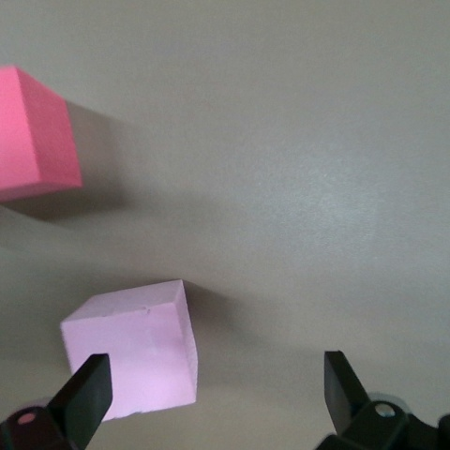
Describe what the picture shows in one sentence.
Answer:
Two foam-like blocks, one bright pink and one pale lilac, sit on a plain grey surface, with two black gripper fingers at the bottom of the view.
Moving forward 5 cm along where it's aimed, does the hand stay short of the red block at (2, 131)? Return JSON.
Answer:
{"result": false}
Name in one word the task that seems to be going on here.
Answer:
Grasping
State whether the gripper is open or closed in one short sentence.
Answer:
The gripper is open.
